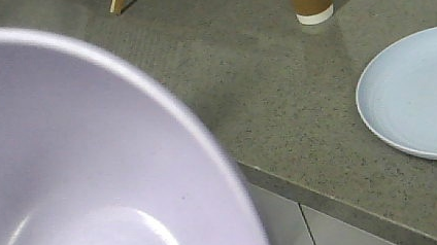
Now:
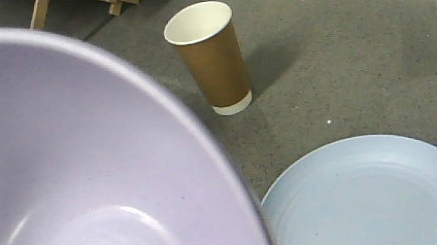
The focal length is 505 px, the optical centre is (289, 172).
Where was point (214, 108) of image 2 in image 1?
[300, 17]
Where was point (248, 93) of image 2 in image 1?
[331, 5]
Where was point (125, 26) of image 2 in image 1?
out of view
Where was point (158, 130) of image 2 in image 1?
moved
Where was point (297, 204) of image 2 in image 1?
[389, 81]
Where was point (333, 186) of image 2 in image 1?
[420, 68]
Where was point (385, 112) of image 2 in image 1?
out of view
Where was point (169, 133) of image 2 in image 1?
moved
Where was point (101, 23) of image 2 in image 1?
out of view
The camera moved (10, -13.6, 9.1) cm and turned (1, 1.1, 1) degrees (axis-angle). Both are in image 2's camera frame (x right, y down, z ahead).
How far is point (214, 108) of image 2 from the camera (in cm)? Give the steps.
In image 1: (300, 17)
Lens distortion: small
With the camera's turn undone = (300, 17) rotated by (-1, -1.1, -1) degrees = (288, 27)
Disparity in y = 27 - 108 = -81 px
Pixels from centre = 27 - 172 = -145 px
Depth = (focal length * move down - pixels from centre * move ahead) / disparity = (505 * (-13.6) - (-145) * 9.1) / (-81) = (-6868 - (-1319.5)) / (-81) = -5548.5 / (-81) = 68.5 cm
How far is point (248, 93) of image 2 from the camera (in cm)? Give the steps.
In image 1: (331, 5)
Lens distortion: small
With the camera's turn undone = (331, 5) rotated by (-1, -1.1, -1) degrees = (318, 14)
Disparity in y = 14 - 93 = -79 px
Pixels from centre = 14 - 172 = -158 px
Depth = (focal length * move down - pixels from centre * move ahead) / disparity = (505 * (-13.6) - (-158) * 9.1) / (-79) = (-6868 - (-1437.8)) / (-79) = -5430.2 / (-79) = 68.7 cm
